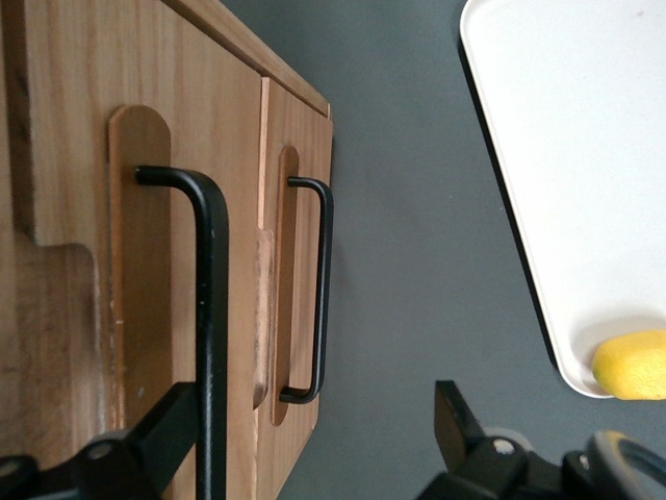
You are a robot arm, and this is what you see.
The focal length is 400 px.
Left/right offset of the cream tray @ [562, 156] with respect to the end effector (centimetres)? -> right: 21 centimetres
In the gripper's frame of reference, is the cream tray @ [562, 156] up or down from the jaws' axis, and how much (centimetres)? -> up: 11 centimetres
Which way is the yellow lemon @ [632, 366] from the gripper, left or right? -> right
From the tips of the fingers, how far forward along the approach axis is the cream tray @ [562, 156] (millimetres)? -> approx. 215 millimetres
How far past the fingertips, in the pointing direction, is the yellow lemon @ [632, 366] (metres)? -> approx. 0.16 metres
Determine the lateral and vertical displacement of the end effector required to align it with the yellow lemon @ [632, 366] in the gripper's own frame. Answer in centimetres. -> right: 25 centimetres, then down: 6 centimetres
